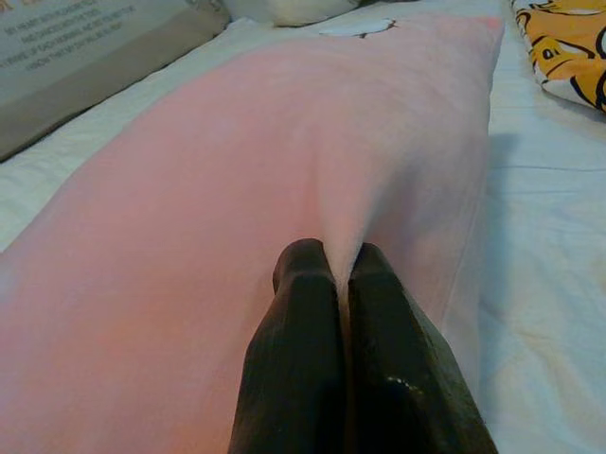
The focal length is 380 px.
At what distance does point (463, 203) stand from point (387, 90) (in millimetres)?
57

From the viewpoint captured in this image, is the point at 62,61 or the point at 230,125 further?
the point at 62,61

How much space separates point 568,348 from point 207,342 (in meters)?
0.183

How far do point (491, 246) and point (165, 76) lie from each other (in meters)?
0.853

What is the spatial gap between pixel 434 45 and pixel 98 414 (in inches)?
9.73

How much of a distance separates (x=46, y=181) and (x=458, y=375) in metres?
0.638

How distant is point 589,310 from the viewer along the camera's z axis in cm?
20.3

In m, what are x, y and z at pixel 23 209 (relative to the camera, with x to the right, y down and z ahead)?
(-0.355, -0.020, 0.497)

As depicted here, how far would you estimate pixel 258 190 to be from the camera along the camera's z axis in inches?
5.05

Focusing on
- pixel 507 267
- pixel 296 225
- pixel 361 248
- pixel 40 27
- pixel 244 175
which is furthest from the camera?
pixel 40 27

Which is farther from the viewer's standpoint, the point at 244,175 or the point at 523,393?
the point at 523,393

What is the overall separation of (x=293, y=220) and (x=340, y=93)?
0.228 ft

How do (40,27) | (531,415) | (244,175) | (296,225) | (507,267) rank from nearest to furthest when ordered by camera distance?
(296,225) < (244,175) < (531,415) < (507,267) < (40,27)

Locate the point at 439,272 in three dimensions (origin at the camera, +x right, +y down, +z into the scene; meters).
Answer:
(0.049, 0.017, 0.136)

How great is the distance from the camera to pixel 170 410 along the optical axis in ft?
0.291

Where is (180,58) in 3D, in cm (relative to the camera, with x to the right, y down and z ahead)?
(-31.5, -43.6, 100.9)

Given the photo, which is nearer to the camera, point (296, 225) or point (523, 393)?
point (296, 225)

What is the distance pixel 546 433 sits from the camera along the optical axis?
0.543 ft

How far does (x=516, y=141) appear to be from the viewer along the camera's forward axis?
1.113 ft

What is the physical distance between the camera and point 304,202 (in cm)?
11.4

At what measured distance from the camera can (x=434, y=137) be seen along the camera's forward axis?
14.4 cm

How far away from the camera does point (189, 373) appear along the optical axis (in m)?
0.093

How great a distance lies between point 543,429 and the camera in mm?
167
